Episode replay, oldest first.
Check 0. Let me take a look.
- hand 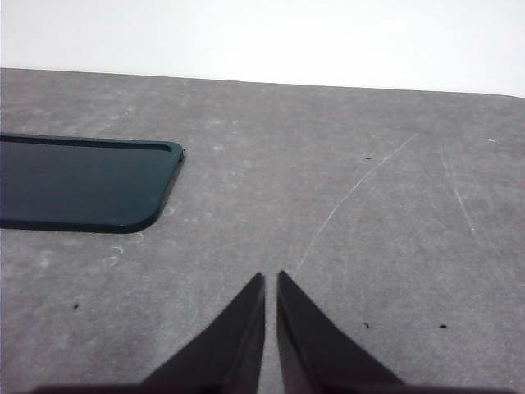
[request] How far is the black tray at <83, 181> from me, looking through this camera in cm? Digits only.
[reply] 36.4
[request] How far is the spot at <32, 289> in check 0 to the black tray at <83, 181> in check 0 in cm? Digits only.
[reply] 13.4
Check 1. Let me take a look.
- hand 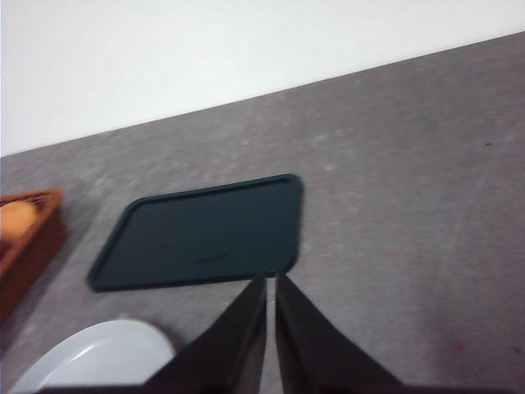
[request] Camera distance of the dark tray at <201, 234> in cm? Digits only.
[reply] 45.6
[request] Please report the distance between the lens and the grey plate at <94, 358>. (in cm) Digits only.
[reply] 36.2
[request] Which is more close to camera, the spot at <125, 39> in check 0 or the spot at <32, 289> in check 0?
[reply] spot at <32, 289> in check 0
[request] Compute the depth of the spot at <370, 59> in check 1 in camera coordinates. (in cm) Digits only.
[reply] 65.8
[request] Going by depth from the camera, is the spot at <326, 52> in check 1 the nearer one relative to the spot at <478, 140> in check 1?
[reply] no
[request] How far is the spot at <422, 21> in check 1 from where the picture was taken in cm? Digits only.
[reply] 60.9
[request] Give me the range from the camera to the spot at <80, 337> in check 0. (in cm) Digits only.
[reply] 22.9
